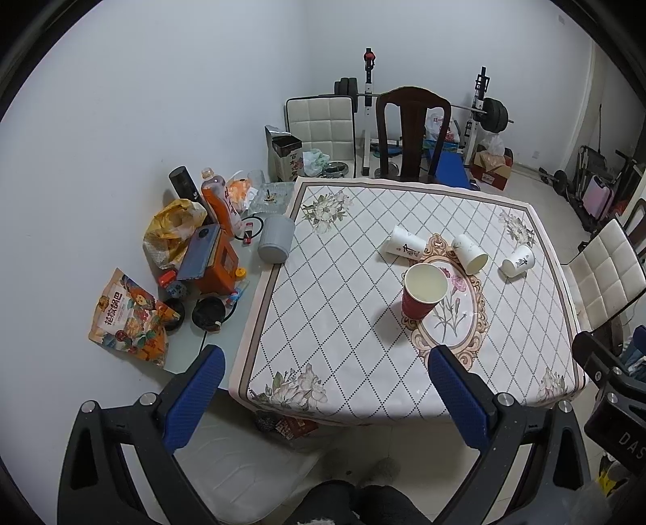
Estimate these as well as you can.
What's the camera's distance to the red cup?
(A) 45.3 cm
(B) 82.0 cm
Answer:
(A) 45.3 cm
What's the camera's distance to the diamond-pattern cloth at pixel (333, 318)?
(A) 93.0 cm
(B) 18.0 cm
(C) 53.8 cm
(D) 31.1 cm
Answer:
(C) 53.8 cm
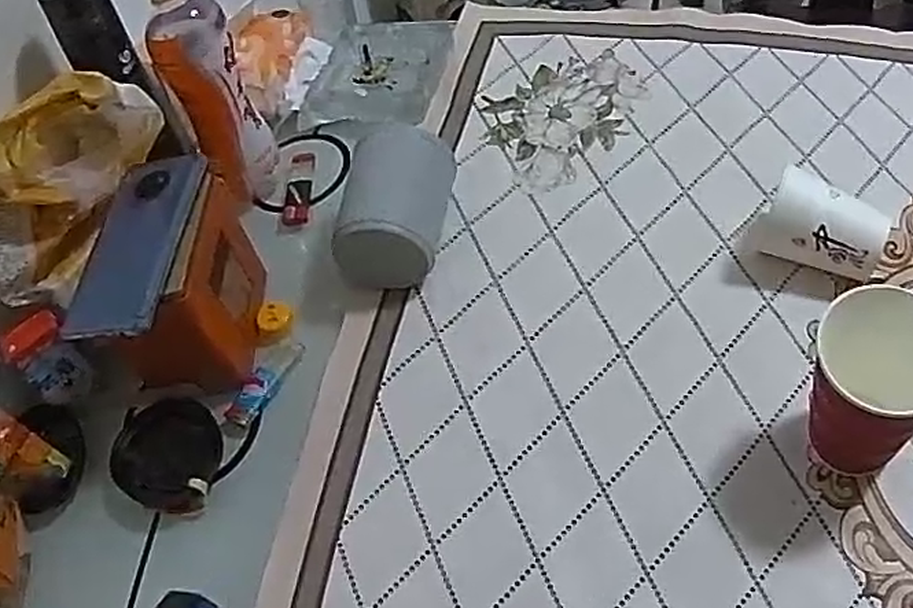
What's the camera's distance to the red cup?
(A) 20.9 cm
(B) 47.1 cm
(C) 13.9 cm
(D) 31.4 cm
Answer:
(B) 47.1 cm
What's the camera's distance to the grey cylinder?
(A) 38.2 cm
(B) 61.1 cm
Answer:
(B) 61.1 cm
